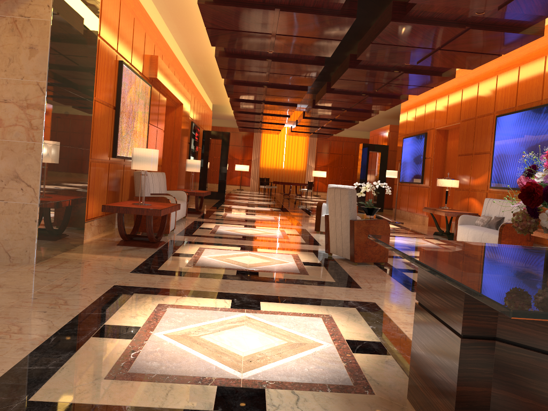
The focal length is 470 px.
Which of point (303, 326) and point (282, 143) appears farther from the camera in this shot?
point (282, 143)

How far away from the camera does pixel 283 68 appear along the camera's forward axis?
32.2 feet

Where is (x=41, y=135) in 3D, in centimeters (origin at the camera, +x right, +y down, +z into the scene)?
(-227, -50, 463)

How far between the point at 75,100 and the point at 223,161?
39.4 ft

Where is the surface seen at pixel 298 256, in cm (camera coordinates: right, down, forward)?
(33, 94, 633)

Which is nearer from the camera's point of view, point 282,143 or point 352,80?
point 352,80

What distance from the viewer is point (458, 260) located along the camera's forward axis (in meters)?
2.09

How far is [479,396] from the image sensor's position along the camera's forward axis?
185 centimetres

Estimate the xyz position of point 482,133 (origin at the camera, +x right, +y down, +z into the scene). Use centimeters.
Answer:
(443, -112, 1006)

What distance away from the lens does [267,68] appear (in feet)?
33.2

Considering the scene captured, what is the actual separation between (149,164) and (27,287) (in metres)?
2.53

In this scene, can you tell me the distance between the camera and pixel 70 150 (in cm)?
533

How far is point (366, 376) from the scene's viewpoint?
2594 millimetres

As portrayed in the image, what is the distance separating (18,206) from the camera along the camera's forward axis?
464cm

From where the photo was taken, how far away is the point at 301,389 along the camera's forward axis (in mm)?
2374

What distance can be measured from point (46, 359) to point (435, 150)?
39.0 ft

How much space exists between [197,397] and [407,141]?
13639mm

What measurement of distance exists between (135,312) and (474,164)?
8883mm

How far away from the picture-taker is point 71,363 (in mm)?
2465

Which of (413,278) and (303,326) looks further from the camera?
(413,278)

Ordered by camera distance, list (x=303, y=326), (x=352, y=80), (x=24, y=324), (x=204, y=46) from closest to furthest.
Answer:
(x=24, y=324), (x=303, y=326), (x=352, y=80), (x=204, y=46)

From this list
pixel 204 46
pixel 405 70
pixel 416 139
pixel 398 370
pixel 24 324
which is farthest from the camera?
pixel 416 139

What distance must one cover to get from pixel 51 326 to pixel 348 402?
6.26ft
